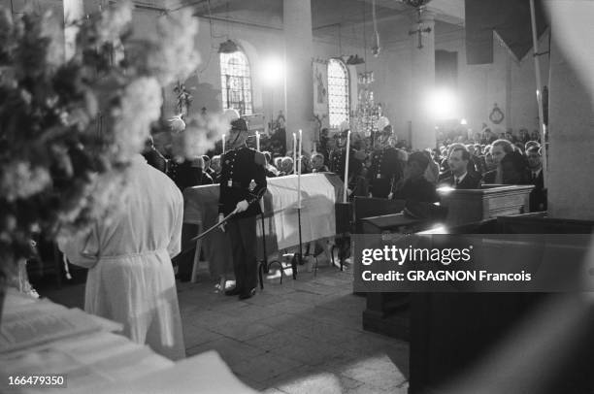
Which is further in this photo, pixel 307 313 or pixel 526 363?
pixel 307 313

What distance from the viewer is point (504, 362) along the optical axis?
320 centimetres

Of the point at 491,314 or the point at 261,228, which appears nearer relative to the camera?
the point at 491,314

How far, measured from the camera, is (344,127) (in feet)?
57.2

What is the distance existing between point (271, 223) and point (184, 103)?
42.2ft

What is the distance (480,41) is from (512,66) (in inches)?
798

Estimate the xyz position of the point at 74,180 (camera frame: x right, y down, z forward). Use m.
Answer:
(-0.43, -0.03, 1.07)

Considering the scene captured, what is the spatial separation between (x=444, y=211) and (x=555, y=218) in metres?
1.34

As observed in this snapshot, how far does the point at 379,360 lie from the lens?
4.13 metres

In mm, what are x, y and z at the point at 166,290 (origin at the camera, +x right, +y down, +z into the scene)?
(-673, 483, 2885)

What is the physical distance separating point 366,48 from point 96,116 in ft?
86.6

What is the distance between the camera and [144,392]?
54.4 inches

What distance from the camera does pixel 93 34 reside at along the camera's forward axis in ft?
3.52

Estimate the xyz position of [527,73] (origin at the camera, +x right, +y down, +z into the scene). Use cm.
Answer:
(967, -519, 2345)

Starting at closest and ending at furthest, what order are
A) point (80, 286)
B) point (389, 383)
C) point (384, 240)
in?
point (389, 383)
point (384, 240)
point (80, 286)

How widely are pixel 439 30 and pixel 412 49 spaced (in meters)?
7.30

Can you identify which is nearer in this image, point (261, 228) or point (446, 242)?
point (446, 242)

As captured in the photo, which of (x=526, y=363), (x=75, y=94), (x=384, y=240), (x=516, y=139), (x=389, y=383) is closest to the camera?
(x=75, y=94)

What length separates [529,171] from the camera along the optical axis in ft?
22.6

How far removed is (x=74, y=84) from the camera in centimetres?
101

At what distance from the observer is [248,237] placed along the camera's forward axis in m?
5.92

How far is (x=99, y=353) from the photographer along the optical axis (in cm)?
166

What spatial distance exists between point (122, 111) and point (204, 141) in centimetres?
20
